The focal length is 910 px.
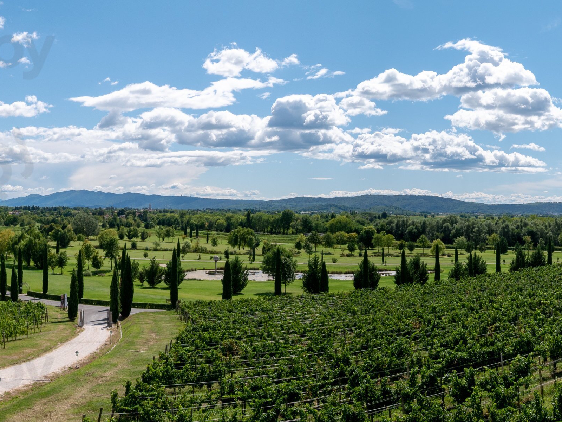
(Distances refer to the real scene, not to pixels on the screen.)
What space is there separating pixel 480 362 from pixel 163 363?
11.3 metres

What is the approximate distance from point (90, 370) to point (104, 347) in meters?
8.04

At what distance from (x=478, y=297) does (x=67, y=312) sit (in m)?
23.8

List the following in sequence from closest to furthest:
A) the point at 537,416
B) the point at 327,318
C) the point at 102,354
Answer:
the point at 537,416, the point at 102,354, the point at 327,318

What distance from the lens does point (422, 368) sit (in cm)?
3196

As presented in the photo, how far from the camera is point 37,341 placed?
1709 inches

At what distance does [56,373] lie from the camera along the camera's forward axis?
33910mm

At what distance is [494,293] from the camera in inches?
2605

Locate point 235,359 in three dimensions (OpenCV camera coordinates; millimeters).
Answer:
(-1790, 5516, 35409)

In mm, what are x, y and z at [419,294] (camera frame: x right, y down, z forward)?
(8069, 5447, 66390)

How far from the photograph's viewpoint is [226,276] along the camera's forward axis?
2730 inches

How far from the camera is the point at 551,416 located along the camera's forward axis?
25956 mm

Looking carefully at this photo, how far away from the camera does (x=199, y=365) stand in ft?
106

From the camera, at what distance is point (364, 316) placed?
163 feet

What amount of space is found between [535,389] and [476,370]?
7.29ft

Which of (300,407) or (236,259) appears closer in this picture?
(300,407)

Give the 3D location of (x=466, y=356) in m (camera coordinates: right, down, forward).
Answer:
(5.83, 5.04, 35.80)

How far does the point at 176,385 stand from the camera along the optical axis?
30110mm

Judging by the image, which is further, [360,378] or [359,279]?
[359,279]

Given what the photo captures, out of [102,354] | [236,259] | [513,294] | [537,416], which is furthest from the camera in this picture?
[236,259]

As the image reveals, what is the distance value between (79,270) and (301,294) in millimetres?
19035

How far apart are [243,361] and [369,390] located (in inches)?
289

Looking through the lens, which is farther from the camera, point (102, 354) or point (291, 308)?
point (291, 308)
